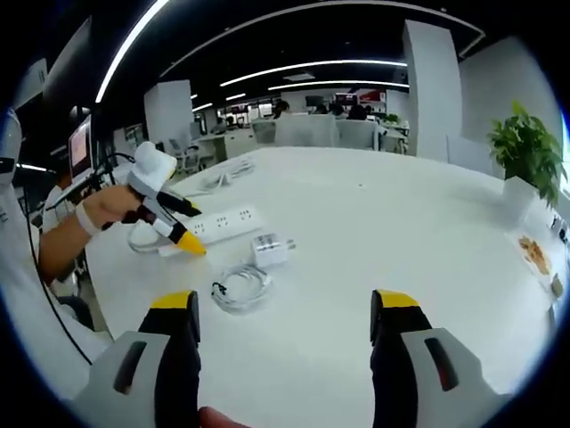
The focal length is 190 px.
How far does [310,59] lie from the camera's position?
3422 mm

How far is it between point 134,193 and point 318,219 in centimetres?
33.4

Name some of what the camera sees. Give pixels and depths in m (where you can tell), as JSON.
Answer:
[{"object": "power strip", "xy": [223, 223], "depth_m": 0.329}, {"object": "charger", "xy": [272, 250], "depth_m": 0.248}, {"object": "plant", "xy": [525, 144]}]

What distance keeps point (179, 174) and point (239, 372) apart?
370.1cm

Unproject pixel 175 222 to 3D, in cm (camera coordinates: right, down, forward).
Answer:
(-17.6, 1.4, 26.9)

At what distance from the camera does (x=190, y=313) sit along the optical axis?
7.7 centimetres

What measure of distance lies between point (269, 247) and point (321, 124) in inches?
44.50

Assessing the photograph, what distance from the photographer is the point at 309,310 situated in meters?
0.19

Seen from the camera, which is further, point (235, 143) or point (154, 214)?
point (235, 143)

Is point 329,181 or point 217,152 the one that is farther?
point 217,152

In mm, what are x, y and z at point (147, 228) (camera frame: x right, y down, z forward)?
(-349, 39, 386)

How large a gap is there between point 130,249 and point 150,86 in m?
4.84

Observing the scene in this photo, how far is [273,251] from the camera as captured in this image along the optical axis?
249 mm

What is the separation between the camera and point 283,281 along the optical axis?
23.3 centimetres

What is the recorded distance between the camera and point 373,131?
156.1cm

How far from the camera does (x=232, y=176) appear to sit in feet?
2.10

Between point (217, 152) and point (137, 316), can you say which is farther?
point (217, 152)

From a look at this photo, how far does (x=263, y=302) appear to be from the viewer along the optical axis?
0.672 ft
